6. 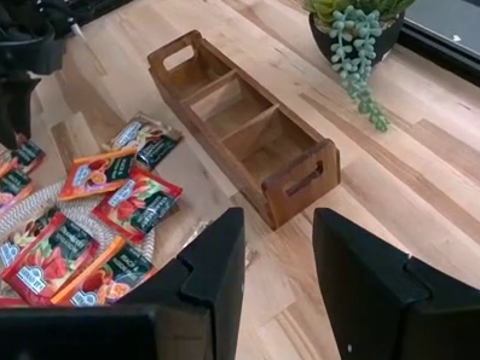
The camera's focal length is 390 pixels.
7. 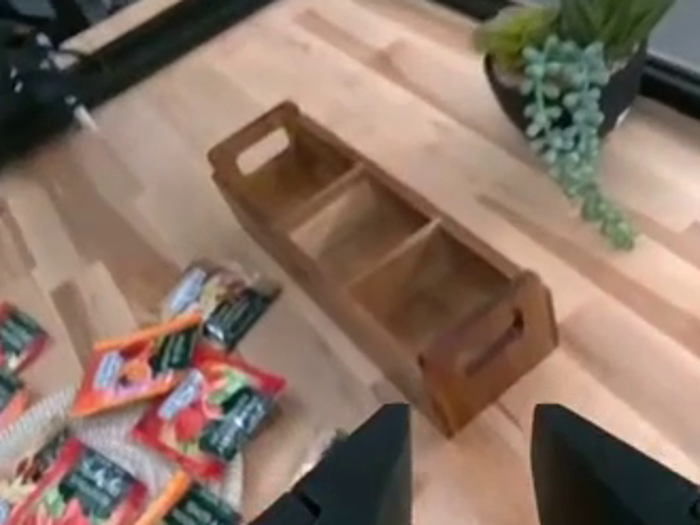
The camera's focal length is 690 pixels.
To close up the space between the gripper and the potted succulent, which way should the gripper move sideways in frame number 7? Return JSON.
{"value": "right"}

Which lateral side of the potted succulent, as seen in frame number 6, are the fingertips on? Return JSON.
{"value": "left"}

